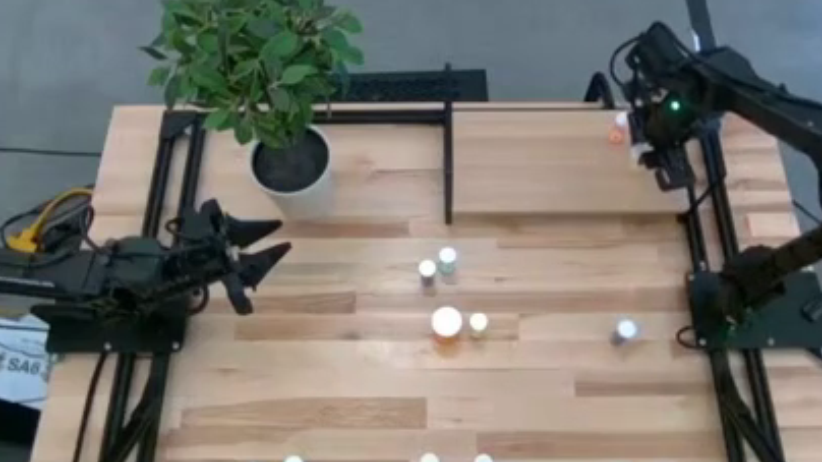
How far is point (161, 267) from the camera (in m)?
0.815
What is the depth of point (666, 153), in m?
0.965
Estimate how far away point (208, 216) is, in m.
0.848
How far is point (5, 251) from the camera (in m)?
0.854
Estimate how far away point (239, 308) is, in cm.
84.0
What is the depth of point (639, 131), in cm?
102.4
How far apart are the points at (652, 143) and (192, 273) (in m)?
0.675
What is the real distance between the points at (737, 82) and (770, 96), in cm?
4.3
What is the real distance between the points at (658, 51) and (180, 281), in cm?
71.3
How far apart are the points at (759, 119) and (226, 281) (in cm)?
68.0
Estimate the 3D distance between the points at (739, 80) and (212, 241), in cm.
68.3
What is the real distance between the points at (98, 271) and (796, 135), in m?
0.867
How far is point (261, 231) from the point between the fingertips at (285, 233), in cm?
3.8
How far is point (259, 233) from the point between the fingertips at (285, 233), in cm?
4.2
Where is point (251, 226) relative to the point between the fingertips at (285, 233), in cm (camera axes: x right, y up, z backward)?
-4.8, 0.9, 0.3
